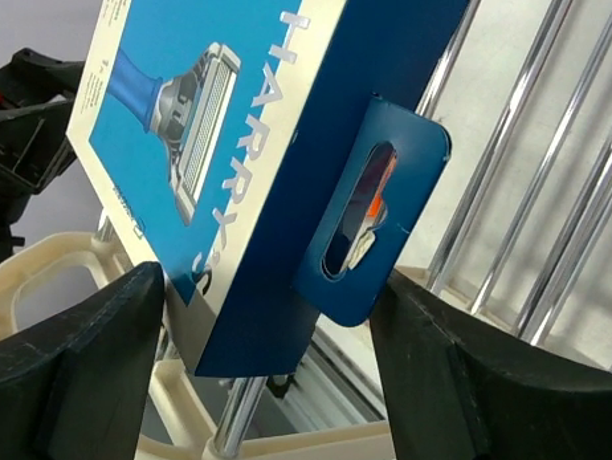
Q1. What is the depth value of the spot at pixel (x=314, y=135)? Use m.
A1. 0.112

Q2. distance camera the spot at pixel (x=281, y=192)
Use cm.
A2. 11.5

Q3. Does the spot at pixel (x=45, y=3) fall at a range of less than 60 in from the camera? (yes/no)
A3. yes

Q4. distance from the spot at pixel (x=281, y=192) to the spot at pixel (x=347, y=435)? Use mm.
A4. 153

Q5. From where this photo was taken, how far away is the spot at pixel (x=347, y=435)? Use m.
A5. 0.231

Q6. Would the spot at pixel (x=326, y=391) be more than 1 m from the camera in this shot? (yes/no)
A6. no

